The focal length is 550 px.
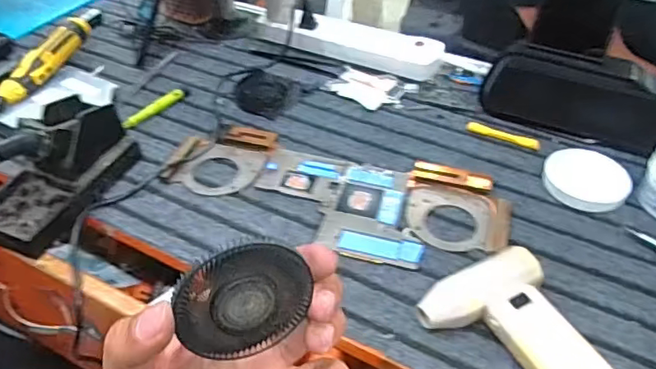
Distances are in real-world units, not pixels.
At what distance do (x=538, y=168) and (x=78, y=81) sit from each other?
56.6 cm

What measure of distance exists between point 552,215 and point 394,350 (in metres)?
0.221

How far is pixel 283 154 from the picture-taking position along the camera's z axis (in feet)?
1.979

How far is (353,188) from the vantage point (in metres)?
0.562

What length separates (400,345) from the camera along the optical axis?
43.6 centimetres

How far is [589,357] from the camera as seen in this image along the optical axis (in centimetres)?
40.0

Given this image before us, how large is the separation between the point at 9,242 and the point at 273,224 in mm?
243

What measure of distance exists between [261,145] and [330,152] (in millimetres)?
76

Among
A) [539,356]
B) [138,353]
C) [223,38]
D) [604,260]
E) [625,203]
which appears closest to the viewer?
[138,353]

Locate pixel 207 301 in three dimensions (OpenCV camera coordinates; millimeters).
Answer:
(-49, 47, 222)

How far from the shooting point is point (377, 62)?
0.734 m

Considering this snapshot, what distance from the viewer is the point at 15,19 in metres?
0.859

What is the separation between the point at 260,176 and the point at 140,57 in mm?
295

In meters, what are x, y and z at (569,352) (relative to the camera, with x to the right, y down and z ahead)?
(0.175, 0.122, 0.403)

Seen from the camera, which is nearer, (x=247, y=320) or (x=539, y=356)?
(x=247, y=320)

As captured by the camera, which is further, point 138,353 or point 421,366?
point 421,366

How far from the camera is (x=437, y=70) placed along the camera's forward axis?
727 mm

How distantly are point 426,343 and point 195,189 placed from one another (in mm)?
279

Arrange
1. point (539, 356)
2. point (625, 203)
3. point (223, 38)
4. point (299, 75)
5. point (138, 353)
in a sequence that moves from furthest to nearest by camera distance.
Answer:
1. point (223, 38)
2. point (299, 75)
3. point (625, 203)
4. point (539, 356)
5. point (138, 353)

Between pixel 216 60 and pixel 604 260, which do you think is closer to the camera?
pixel 604 260

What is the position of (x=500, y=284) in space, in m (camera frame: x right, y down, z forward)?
(0.139, 0.081, 0.444)

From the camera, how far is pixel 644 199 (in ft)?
1.809

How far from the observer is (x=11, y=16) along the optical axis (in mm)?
855
